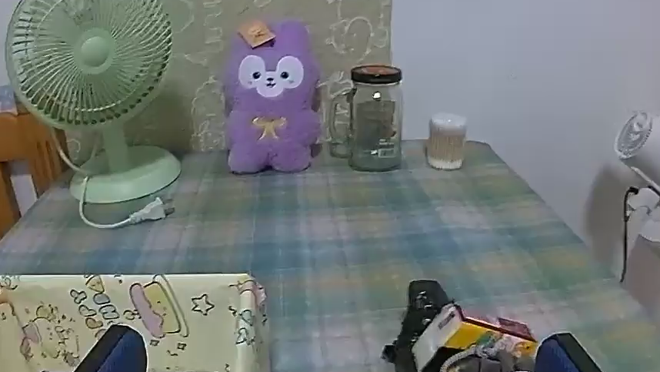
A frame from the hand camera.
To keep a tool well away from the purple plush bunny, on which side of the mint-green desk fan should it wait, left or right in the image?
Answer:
left
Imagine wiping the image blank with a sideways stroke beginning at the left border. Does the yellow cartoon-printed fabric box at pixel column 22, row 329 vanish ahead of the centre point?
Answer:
yes
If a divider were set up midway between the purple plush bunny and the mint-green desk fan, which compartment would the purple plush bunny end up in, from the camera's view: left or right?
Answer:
right
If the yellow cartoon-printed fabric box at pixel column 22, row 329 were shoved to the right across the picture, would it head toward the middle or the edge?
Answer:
the middle
